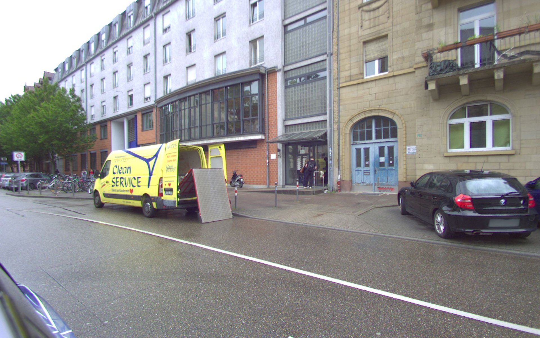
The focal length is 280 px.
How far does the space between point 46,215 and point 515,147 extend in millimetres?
17002

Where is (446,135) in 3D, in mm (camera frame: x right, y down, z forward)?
(7263, -1259, 11283)

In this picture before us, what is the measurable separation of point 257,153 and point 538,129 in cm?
1313

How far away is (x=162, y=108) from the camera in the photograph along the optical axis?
81.2ft

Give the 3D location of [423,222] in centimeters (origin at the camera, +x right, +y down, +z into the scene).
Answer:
(427, 144, 759)

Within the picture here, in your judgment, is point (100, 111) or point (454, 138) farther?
point (100, 111)

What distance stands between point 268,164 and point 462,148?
10.0 meters

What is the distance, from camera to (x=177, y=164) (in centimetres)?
842

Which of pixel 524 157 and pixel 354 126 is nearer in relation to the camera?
pixel 524 157

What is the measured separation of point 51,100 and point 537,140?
39.0 m

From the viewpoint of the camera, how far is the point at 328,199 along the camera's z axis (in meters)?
12.3

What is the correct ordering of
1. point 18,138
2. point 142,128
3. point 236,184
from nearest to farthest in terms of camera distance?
point 236,184 → point 142,128 → point 18,138

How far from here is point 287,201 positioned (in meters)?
12.1

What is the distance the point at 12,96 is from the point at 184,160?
5318 centimetres

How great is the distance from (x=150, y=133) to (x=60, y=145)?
442 inches

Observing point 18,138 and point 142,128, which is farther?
point 18,138

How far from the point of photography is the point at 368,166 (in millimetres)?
13946

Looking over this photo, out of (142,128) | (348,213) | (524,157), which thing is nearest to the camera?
(348,213)

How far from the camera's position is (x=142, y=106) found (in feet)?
92.7

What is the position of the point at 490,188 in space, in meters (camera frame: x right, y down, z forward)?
(4.48, 0.40, 5.60)

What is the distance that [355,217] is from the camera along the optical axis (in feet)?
27.7

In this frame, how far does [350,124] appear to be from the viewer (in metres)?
14.2

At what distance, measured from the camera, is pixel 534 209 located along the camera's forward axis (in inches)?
204
